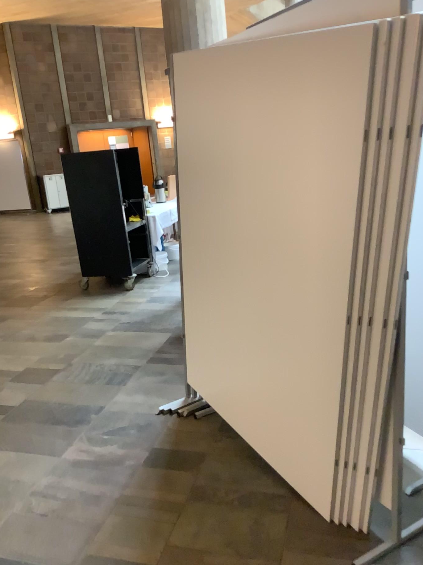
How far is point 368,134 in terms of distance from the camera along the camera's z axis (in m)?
1.44

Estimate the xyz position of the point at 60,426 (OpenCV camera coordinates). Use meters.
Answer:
(-0.87, 0.84, 2.85)

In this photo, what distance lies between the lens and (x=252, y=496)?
7.10 feet

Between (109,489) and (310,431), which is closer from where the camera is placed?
(310,431)

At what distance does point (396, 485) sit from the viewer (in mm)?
1805

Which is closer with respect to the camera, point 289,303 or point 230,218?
point 289,303

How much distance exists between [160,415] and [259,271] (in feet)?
4.13

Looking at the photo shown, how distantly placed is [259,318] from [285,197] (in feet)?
1.84

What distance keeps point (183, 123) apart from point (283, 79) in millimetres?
721

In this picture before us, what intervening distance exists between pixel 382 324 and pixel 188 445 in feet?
4.49

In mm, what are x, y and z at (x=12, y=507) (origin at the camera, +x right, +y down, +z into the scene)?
(-903, 1021, 2234)

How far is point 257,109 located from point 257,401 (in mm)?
1280

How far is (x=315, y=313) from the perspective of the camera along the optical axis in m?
1.80

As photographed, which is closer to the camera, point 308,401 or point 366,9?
point 366,9

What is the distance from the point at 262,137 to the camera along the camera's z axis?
1.85 metres

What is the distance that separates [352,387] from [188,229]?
1189 millimetres

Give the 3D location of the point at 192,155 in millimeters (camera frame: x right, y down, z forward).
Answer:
(-88, -596, 2302)

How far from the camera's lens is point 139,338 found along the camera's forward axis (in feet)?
13.3

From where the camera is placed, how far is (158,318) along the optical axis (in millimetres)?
4498

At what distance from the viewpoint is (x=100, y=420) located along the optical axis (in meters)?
2.88

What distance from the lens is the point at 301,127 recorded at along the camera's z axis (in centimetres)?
165

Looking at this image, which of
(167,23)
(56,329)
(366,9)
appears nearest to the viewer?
(366,9)

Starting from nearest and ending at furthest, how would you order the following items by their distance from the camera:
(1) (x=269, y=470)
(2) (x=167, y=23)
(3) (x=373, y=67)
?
(3) (x=373, y=67) < (1) (x=269, y=470) < (2) (x=167, y=23)
